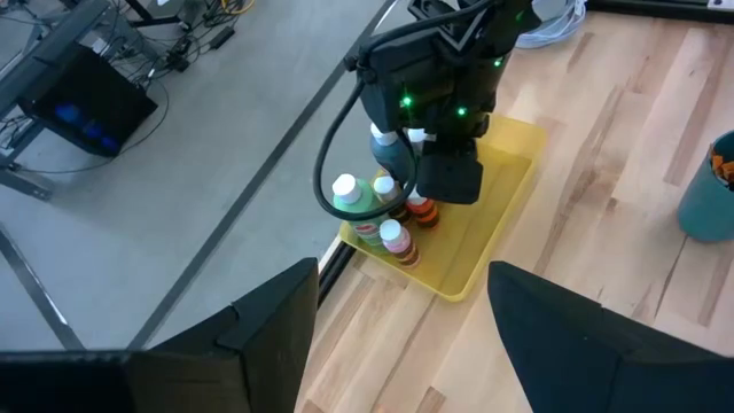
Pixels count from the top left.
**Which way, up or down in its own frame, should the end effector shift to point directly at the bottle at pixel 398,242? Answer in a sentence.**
To aim directly at the bottle at pixel 398,242, the end effector must shift, in its own frame, down.

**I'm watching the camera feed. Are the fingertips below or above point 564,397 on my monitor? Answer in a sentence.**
The fingertips appear above point 564,397 in the picture.

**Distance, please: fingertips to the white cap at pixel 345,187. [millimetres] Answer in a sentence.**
The gap from the gripper tips to the white cap at pixel 345,187 is around 304 millimetres.

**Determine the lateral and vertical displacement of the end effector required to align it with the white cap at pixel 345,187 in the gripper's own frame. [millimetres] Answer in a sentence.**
In the tool frame, pointing the fingers straight at the white cap at pixel 345,187 calls for a shift of 38 millimetres left and 61 millimetres down.

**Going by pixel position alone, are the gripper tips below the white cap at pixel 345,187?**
Yes.

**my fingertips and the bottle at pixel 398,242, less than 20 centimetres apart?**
no

